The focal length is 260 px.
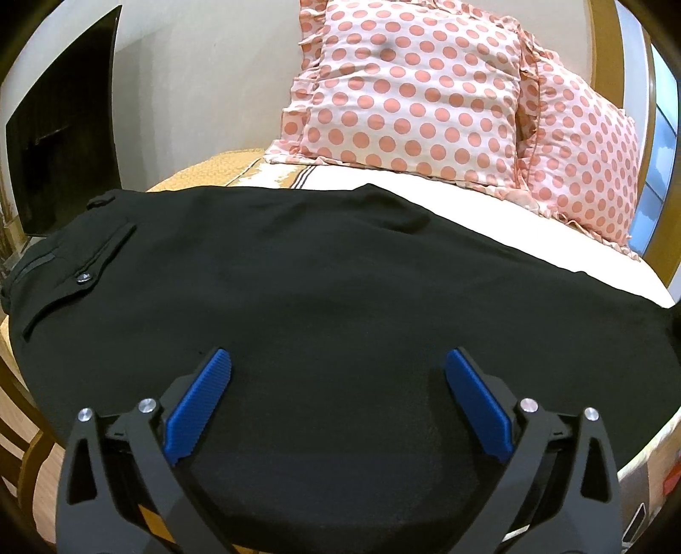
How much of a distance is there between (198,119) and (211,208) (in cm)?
54.1

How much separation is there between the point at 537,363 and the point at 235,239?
0.204 m

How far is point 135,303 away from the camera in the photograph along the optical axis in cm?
11.2

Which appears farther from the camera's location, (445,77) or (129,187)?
(129,187)

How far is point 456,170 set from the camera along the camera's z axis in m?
0.391

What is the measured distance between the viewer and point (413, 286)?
15.0 centimetres

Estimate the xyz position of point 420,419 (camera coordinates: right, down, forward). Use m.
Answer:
(0.033, 0.058, 0.093)

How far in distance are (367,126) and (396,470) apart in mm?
439

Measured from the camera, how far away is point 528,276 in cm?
16.0

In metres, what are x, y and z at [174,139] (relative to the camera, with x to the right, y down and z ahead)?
(-0.449, -0.376, 0.533)

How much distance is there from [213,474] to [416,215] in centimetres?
22.3

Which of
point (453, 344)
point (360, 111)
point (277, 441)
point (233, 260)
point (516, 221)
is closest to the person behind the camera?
point (277, 441)

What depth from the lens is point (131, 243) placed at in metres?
0.142

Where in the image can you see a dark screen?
(60, 128)

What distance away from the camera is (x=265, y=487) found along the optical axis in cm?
6.6

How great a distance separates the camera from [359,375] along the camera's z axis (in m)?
0.108

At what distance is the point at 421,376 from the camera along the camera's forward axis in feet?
0.358

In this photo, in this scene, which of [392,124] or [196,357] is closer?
[196,357]
